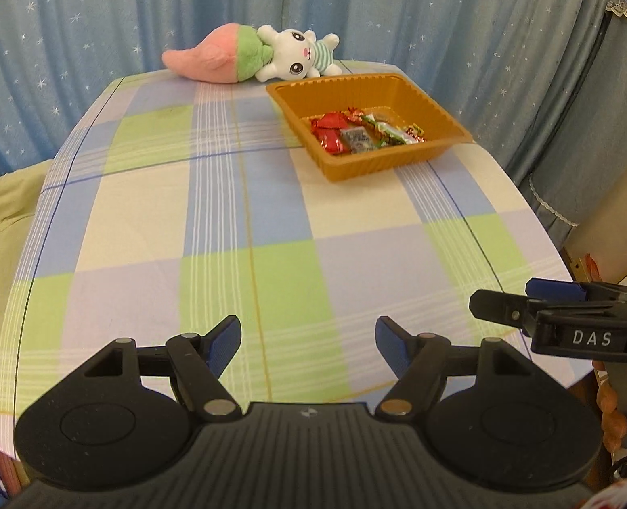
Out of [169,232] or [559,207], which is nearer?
[169,232]

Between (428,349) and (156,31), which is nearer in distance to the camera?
(428,349)

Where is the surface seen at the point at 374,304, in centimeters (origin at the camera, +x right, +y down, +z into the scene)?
(6.3, 5.2, 30.3)

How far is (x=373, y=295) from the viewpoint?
0.31 m

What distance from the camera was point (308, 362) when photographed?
26.3 cm

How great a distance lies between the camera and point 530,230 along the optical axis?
0.39m

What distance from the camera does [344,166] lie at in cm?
36.3

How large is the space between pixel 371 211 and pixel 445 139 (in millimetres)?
166

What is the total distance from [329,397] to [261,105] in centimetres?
49.1

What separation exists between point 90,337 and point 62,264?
118mm

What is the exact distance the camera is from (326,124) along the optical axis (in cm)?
43.7

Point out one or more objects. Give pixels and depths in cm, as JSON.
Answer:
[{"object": "ribbed orange tray", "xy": [433, 110], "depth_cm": 45.0}]

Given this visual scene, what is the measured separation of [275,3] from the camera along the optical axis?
1.811ft

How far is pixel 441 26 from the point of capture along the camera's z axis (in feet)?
2.33

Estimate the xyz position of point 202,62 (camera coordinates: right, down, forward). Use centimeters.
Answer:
(-21.6, -37.4, 47.3)

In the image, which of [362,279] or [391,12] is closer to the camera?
[362,279]

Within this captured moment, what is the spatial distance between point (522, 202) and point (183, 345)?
54.3 cm

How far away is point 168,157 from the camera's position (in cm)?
40.1
